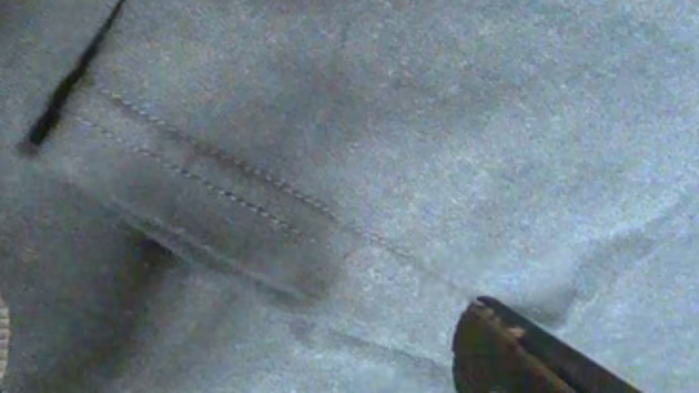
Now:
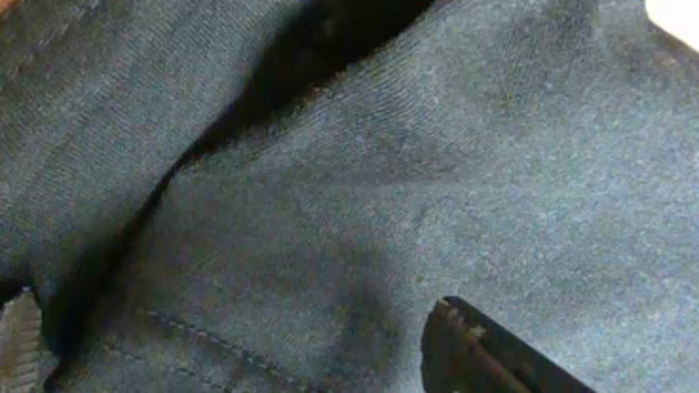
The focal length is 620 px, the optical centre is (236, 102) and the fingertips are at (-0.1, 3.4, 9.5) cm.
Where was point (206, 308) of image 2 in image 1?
[164, 101]
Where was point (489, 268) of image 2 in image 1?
[408, 76]
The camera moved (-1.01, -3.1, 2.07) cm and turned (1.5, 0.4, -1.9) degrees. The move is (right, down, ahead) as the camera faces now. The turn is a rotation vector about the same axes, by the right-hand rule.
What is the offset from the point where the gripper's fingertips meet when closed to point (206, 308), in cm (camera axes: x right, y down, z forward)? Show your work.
Same point in image 1: (164, 101)
Lens distortion: small
With the camera's turn undone = (164, 101) rotated by (-1.5, -0.4, 1.9) degrees = (159, 115)
Shift in y = 115 - 308 = -193 px
Pixels from centre = 115 - 102 = 13 px
Depth = (focal length * move down - pixels from centre * move ahead) / shift = (620 * (-3.1) - 13 * 2.07) / (-193) = (-1922 - 26.91) / (-193) = -1948.91 / (-193) = 10.1 cm
Right of the camera = (x - centre x) * depth / focal length = (206 - 236) * 10.1 / 620 = -0.5 cm
Down from the camera = (y - centre y) * depth / focal length = (308 - 102) * 10.1 / 620 = 3.4 cm
Offset = (right, down, depth) - fingertips = (-0.5, 3.4, 10.1) - (-0.1, 3.4, 9.5) = (-0.4, 0.0, 0.6) cm
If I closed now, would that point be between the fingertips? maybe
